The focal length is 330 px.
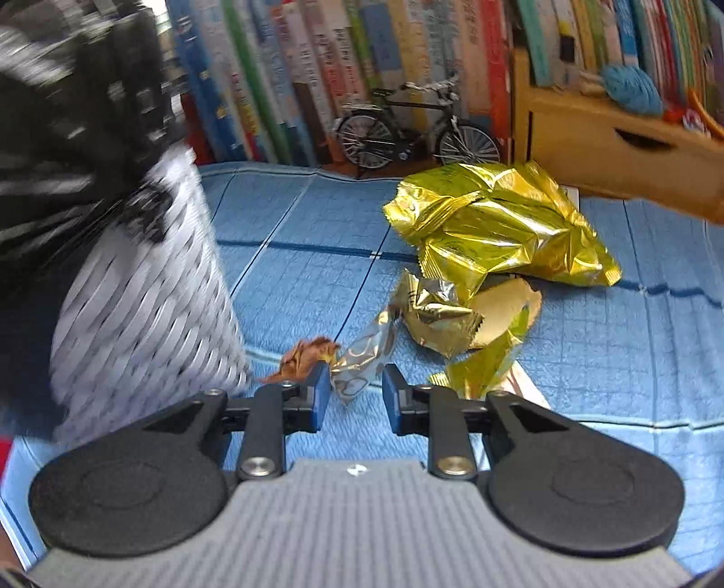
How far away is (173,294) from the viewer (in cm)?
13.5

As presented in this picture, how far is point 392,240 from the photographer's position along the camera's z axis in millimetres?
274

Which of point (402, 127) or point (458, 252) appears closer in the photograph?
point (458, 252)

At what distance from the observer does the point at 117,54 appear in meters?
0.06

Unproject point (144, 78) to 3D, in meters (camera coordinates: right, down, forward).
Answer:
(-0.068, -0.067, 0.076)

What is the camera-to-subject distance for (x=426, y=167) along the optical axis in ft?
1.05

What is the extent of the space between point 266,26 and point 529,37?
0.25 m

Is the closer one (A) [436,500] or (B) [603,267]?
(A) [436,500]

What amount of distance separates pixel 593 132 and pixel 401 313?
0.23 meters

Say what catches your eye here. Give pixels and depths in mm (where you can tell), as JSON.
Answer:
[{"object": "white woven basket", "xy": [136, 308], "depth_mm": 113}, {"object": "model bicycle", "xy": [416, 131], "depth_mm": 303}, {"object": "small brown crumpled wrapper", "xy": [302, 358], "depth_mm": 207}, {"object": "silvery candy wrapper", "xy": [362, 362]}, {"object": "blue quilted mat", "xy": [634, 344], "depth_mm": 166}]

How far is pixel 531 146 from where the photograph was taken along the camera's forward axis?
260mm

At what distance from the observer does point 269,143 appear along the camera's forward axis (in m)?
0.38

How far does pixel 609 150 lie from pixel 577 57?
3.64 inches

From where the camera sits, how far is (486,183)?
23.7 centimetres

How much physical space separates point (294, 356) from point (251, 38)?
1.051 feet

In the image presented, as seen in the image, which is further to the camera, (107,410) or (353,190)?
(353,190)

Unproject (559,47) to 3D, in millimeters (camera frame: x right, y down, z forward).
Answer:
(182, -218, 205)

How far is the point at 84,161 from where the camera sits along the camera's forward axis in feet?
0.21
